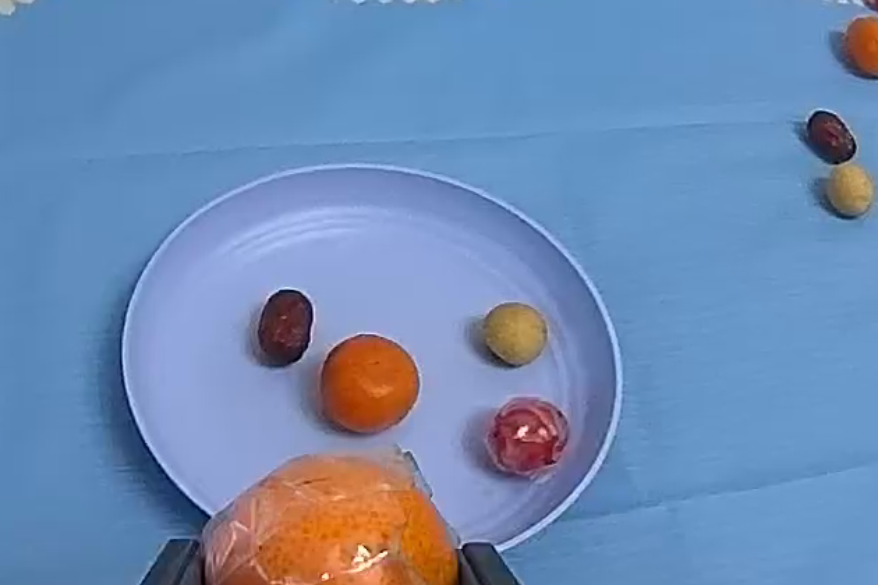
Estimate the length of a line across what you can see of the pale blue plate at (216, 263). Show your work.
True size ~ 20.4 cm
Opposite edges: (122, 321), (624, 375)
Size in pixels = sqrt((624 - 122)**2 + (375 - 321)**2) = 505 px
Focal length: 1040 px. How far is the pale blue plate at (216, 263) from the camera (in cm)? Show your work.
Depth = focal length * true size / size in pixels = 1040 * 20.4 / 505 = 42.0 cm
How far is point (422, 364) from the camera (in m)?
0.43
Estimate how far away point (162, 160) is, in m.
0.50
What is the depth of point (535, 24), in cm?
57.9
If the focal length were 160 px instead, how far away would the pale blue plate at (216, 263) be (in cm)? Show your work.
Depth = focal length * true size / size in pixels = 160 * 20.4 / 505 = 6.5 cm
